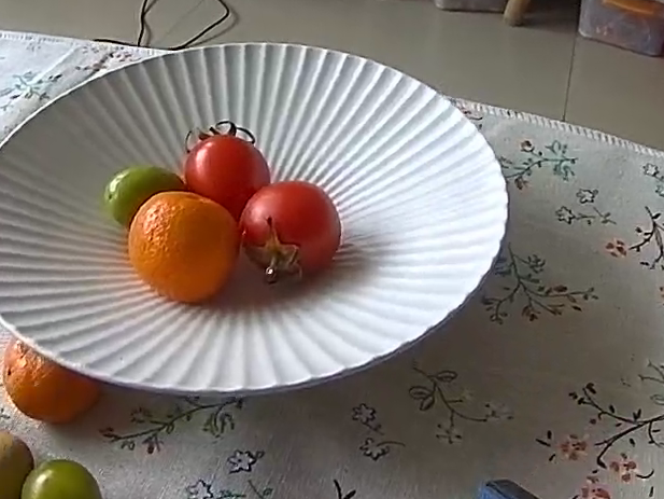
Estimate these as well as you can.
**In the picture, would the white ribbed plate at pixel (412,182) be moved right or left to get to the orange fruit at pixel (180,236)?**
Left

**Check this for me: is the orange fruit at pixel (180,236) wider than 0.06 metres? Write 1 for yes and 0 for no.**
0

